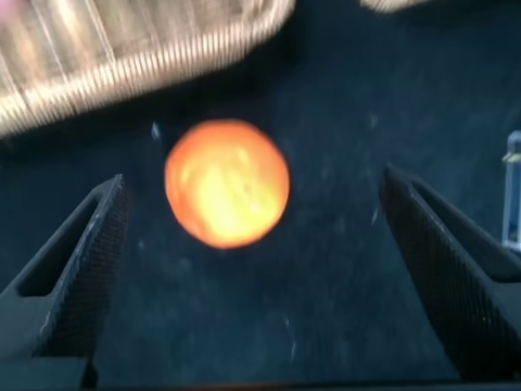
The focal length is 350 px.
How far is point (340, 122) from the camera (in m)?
0.256
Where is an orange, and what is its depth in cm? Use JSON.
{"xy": [226, 167], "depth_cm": 17.7}
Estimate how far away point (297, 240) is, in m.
0.266
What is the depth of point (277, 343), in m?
0.278
